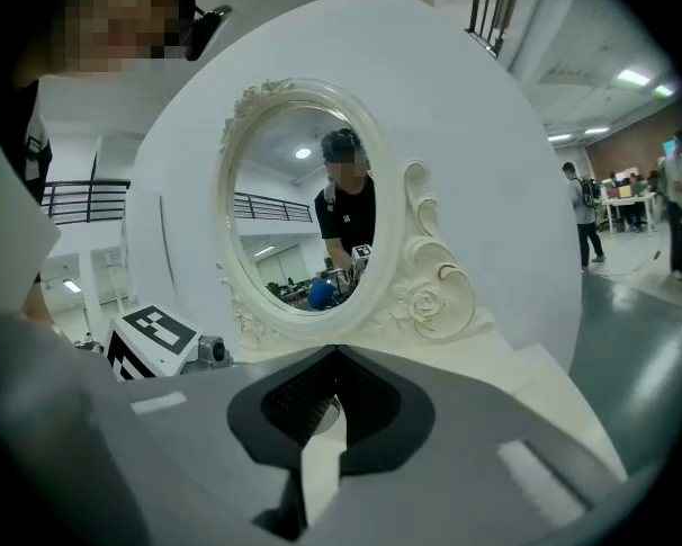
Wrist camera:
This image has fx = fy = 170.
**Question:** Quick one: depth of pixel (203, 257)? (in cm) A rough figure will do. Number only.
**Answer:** 61

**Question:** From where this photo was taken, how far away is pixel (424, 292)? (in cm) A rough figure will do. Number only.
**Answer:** 27

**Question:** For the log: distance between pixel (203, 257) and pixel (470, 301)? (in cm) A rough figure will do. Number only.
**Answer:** 89

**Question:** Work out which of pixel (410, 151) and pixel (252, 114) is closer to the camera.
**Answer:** pixel (410, 151)

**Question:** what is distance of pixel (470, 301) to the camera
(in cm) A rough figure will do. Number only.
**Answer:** 24

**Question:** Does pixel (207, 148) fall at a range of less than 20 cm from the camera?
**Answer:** nope

